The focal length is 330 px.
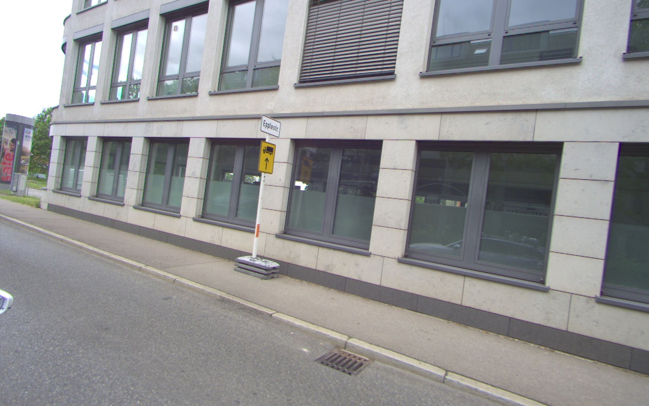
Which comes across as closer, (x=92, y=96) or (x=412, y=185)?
(x=412, y=185)

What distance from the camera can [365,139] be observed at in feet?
20.8

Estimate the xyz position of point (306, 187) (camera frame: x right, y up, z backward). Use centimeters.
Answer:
(-41, 50, -709)

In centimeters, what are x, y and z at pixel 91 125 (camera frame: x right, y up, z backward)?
(-802, 286, -1139)

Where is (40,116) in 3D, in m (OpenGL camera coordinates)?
(-51.64, 16.65, -60.28)

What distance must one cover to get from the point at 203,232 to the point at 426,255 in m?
5.40

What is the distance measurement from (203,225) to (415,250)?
205 inches

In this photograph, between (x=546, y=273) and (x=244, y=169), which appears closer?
(x=546, y=273)

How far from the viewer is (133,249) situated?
761 centimetres

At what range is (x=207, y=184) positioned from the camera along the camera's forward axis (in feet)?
28.2

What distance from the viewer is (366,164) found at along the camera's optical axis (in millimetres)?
10161

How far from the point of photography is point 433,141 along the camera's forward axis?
567 cm

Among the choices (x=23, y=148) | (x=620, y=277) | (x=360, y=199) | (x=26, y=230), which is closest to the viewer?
(x=620, y=277)

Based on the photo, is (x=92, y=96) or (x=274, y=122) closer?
(x=274, y=122)

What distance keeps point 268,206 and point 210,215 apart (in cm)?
209

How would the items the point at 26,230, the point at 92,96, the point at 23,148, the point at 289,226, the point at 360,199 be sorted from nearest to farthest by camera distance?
the point at 360,199 → the point at 289,226 → the point at 26,230 → the point at 92,96 → the point at 23,148

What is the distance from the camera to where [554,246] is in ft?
15.3

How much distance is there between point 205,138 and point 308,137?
10.3 feet

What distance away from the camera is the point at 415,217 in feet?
19.5

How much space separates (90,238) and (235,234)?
3.74 metres

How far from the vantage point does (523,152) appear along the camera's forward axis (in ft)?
16.7

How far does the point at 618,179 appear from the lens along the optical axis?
4.39m

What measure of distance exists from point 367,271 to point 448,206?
5.79ft
